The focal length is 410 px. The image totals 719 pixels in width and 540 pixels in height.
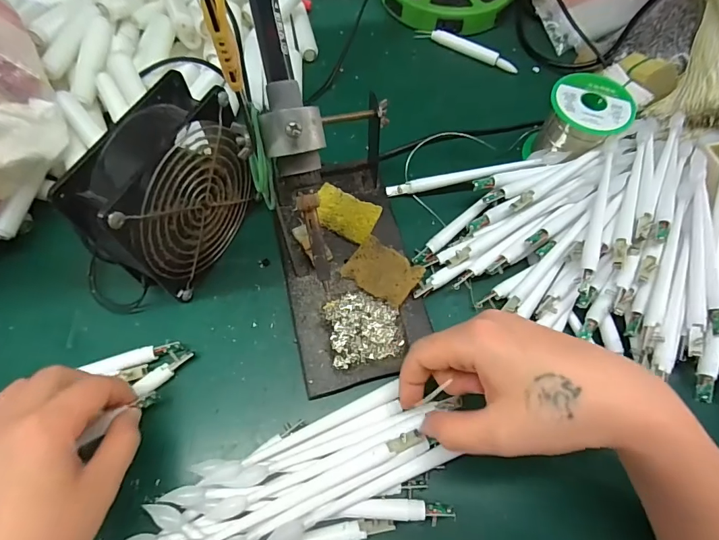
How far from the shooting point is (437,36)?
45.0cm

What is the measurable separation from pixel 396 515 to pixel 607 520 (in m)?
0.137

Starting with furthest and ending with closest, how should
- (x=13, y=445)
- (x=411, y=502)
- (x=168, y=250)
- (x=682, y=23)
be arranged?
(x=682, y=23)
(x=168, y=250)
(x=411, y=502)
(x=13, y=445)

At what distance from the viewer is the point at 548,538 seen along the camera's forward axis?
0.849ft

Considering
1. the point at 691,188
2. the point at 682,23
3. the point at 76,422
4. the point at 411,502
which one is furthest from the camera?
the point at 682,23

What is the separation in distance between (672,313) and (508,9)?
37.8 cm

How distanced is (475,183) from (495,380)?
0.187 metres

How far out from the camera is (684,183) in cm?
31.9

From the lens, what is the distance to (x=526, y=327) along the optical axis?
0.722 feet

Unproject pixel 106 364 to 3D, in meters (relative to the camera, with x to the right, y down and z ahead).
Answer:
(-0.176, 0.066, 0.289)

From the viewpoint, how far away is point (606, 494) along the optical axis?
259mm

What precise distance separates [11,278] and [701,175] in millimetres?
543

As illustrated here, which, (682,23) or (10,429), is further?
(682,23)

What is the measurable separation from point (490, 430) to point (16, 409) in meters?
0.242

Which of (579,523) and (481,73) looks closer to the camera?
(579,523)

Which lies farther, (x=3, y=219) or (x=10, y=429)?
(x=3, y=219)

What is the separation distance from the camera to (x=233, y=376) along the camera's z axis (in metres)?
0.300

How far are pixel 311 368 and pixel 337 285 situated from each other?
6.8 cm

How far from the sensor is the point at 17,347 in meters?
0.305

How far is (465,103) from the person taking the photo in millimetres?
418

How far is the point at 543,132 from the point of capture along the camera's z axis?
368mm

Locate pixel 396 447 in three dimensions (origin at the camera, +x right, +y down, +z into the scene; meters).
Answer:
(0.023, 0.109, 0.250)

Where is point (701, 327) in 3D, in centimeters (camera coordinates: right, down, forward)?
(24.0, 4.0, 28.0)
